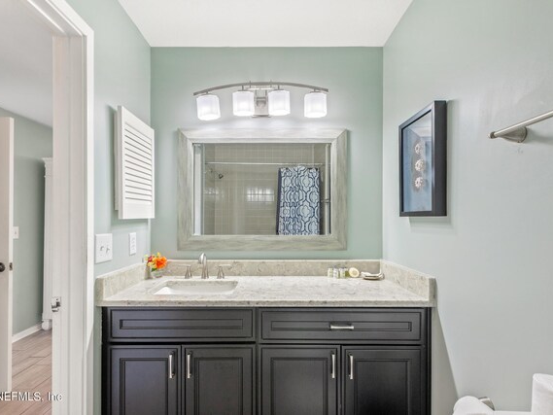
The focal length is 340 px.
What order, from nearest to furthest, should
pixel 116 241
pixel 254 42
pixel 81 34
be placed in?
pixel 81 34 < pixel 116 241 < pixel 254 42

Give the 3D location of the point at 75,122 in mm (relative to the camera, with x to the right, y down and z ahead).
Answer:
(-880, -369, 1480)

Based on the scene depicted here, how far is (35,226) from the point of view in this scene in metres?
3.65

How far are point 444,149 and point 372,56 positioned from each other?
1078mm

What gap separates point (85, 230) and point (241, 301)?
2.52 ft

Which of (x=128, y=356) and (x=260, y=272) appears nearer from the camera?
(x=128, y=356)

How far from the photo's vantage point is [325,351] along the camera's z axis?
1.64 meters

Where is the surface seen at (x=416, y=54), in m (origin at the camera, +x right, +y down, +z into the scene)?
(0.73, -0.80, 1.81)

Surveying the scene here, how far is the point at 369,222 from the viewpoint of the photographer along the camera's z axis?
2.30 meters

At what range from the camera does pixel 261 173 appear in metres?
2.26

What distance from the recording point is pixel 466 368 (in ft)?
4.59

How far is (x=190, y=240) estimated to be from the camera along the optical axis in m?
2.26

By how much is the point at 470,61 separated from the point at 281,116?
1186 mm

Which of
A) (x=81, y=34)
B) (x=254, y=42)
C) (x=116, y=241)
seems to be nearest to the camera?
(x=81, y=34)

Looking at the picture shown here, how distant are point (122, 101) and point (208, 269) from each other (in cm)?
112

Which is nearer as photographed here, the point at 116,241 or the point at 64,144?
the point at 64,144

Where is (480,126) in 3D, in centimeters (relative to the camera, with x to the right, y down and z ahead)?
(75, -30, 128)

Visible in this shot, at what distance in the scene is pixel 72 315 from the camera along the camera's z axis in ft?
4.87

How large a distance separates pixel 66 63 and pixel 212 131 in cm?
94

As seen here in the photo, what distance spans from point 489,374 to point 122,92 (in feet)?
6.92

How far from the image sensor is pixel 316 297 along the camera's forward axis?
1.68 m

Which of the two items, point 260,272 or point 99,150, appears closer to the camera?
point 99,150

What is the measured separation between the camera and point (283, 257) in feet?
7.51
